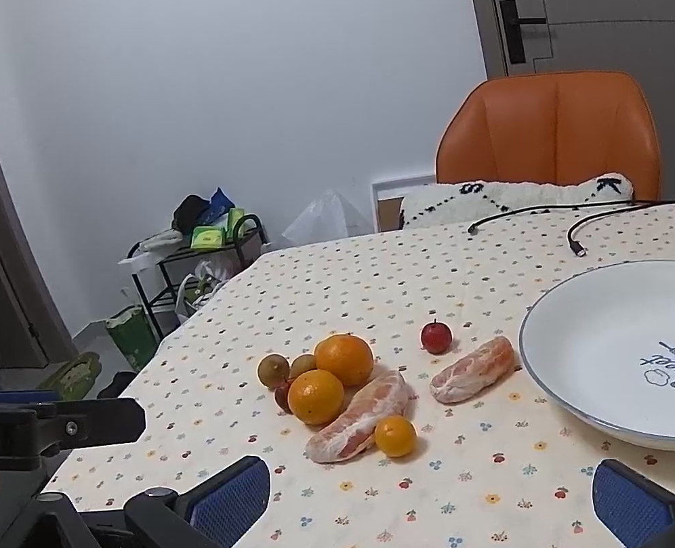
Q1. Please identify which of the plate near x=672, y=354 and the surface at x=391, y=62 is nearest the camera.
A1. The plate near x=672, y=354

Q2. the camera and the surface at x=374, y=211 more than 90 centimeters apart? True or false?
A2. True

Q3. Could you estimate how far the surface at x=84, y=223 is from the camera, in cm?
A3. Approximately 248.5 centimeters

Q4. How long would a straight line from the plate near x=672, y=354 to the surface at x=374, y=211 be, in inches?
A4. Approximately 66.8 inches

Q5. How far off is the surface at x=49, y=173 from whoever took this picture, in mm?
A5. Approximately 2412 millimeters

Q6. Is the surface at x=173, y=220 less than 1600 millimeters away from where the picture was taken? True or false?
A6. False

